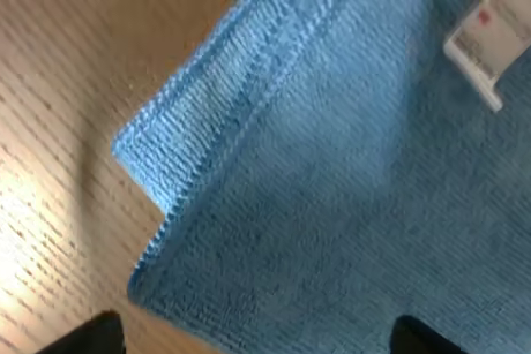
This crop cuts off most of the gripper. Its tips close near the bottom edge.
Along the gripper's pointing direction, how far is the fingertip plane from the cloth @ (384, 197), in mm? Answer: Close to 51 mm.
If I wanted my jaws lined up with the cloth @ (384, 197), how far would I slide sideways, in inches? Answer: It's 1.8 in to the right.
